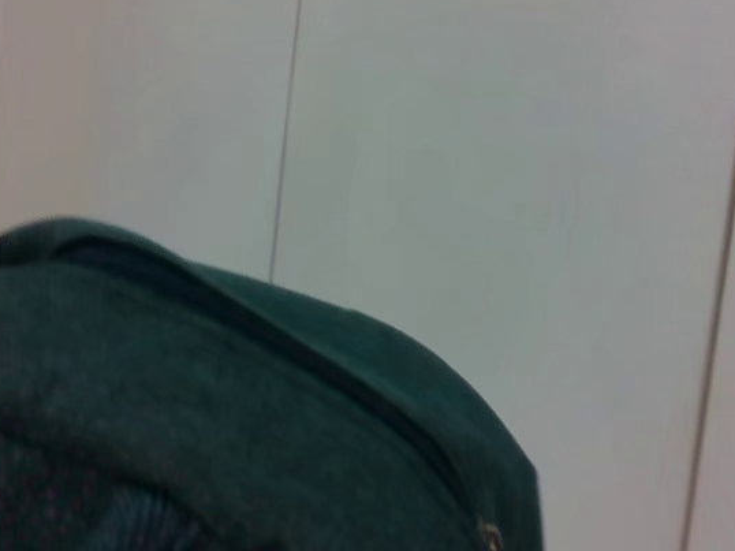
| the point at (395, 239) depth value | 588 mm. |
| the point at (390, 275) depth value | 591 mm. |
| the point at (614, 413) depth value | 469 mm. |
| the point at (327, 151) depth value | 641 mm. |
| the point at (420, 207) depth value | 572 mm. |
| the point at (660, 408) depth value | 450 mm. |
